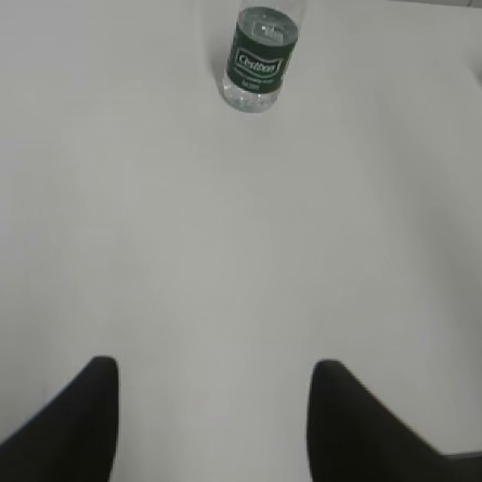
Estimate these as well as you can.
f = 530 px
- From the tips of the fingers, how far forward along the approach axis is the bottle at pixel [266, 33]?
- 403 mm
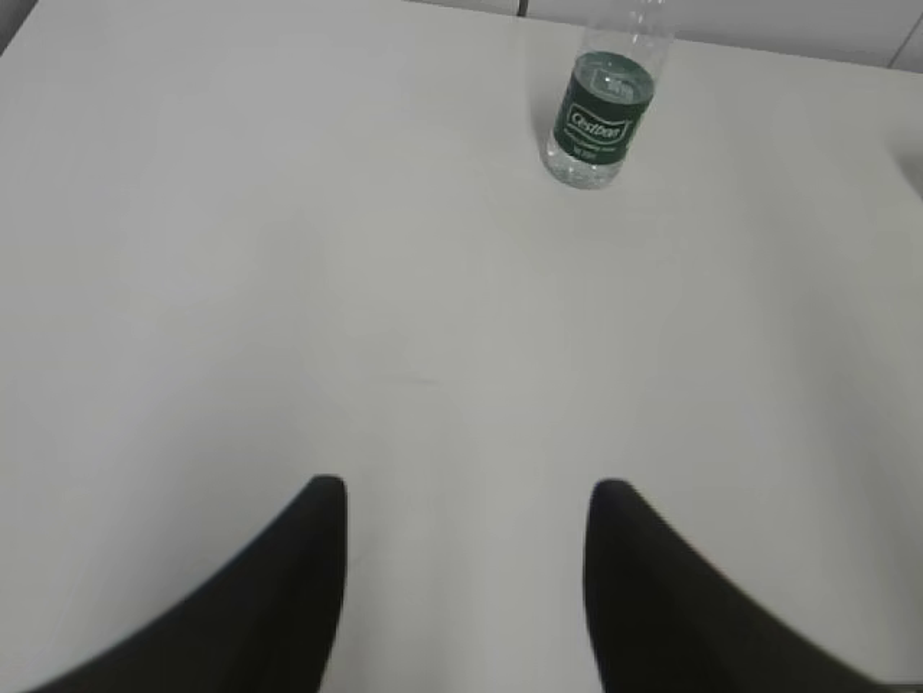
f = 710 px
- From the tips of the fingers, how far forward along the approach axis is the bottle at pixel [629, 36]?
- 391 mm
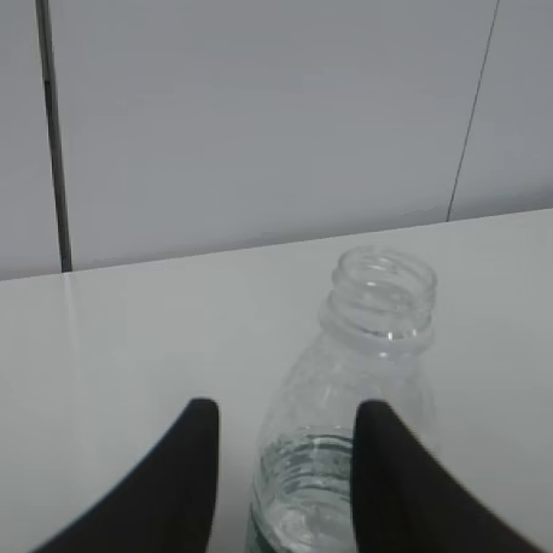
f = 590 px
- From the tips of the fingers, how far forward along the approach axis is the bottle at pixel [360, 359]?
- 51 mm
